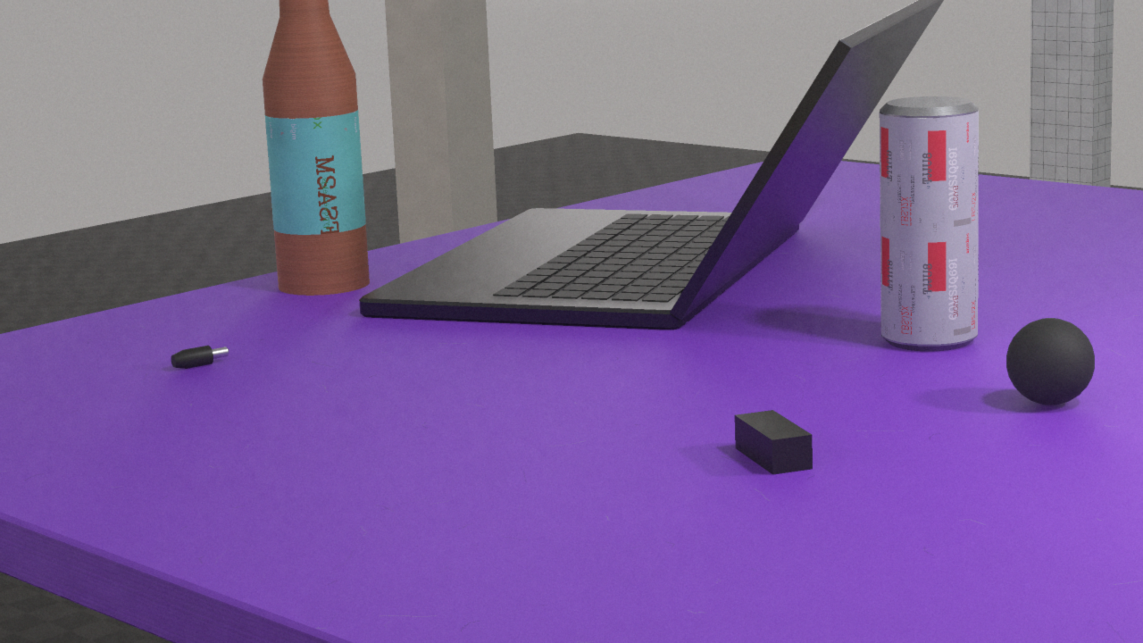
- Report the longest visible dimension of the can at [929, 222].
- 0.137 m.
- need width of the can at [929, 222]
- 0.052 m.
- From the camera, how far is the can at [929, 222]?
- 1.113 m.
